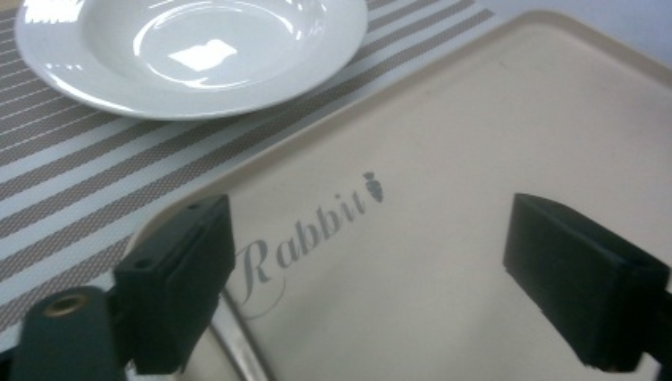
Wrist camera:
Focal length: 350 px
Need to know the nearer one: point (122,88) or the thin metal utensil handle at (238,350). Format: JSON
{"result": "thin metal utensil handle at (238,350)"}
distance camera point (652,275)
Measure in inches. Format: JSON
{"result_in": 2.4}
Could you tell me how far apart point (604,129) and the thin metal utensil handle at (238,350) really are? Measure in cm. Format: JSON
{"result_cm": 26.7}
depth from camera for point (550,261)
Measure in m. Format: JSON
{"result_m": 0.079}
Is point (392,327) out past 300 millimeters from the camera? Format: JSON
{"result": false}
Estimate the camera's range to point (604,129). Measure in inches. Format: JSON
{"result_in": 9.3}
